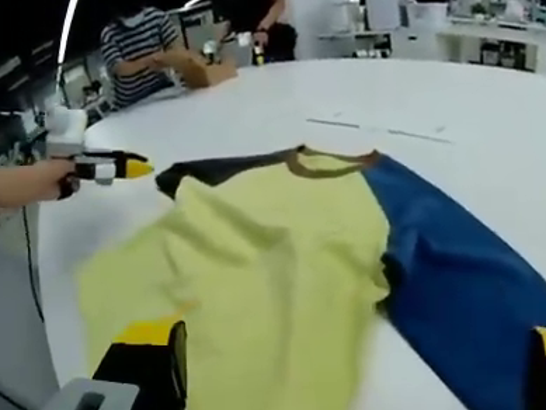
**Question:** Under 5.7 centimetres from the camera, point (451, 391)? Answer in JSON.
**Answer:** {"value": false}

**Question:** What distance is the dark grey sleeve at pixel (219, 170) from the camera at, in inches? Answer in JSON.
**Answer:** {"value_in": 18}

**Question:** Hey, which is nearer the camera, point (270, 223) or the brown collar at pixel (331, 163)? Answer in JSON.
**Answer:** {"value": "point (270, 223)"}

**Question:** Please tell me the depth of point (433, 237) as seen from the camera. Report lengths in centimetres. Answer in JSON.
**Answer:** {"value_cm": 23}

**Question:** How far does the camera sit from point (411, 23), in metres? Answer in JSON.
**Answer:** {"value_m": 1.87}

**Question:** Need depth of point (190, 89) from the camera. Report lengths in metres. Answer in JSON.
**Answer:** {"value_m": 1.30}

